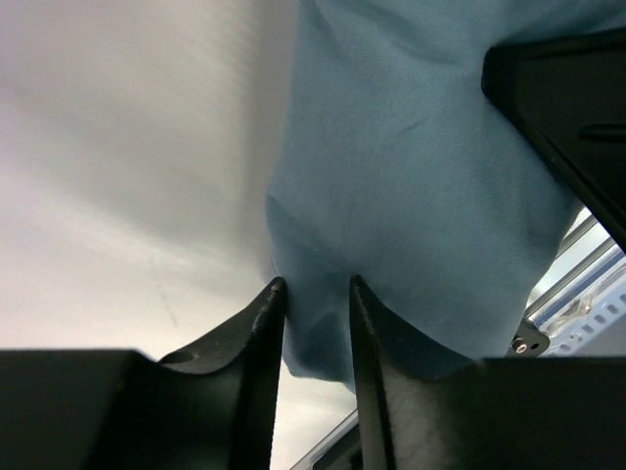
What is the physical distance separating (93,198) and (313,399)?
7.30 inches

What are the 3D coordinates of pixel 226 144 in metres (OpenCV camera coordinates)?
(-0.036, -0.036, 0.148)

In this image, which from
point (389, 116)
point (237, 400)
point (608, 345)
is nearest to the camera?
point (237, 400)

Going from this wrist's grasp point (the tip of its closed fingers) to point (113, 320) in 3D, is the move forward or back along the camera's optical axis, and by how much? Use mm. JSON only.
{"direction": "forward", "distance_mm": 33}

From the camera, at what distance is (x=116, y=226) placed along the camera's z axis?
0.156 metres

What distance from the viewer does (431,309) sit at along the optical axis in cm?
15.5

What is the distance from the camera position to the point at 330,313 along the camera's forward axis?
6.15 inches

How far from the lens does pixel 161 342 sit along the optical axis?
19.7 centimetres

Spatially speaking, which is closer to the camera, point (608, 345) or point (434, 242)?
point (434, 242)

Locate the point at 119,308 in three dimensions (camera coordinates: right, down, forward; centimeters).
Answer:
(-9.4, 3.4, 17.9)

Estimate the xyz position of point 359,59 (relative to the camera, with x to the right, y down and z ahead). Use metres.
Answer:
(0.013, -0.055, 0.118)

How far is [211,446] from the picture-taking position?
60 mm

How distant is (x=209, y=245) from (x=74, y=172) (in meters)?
0.059

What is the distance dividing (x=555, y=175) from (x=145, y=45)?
144 millimetres

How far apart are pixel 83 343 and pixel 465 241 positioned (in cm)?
18.2

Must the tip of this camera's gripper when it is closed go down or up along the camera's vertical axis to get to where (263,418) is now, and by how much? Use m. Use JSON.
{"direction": "down", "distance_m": 0.026}

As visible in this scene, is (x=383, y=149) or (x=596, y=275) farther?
(x=596, y=275)

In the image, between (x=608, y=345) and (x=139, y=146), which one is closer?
(x=139, y=146)

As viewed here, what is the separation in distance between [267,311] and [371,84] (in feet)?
0.252

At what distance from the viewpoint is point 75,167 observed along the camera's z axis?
140mm

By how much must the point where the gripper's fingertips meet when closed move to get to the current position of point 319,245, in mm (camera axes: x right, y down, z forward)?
(2, -15, 0)

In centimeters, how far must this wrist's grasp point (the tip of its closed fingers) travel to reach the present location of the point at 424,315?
4.8

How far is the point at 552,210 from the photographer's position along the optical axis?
0.443ft

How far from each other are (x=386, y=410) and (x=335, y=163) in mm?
88

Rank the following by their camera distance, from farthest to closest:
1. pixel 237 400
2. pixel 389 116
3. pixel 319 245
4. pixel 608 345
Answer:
pixel 608 345 > pixel 319 245 > pixel 389 116 > pixel 237 400

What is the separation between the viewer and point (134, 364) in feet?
0.125

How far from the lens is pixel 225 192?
15.9 cm
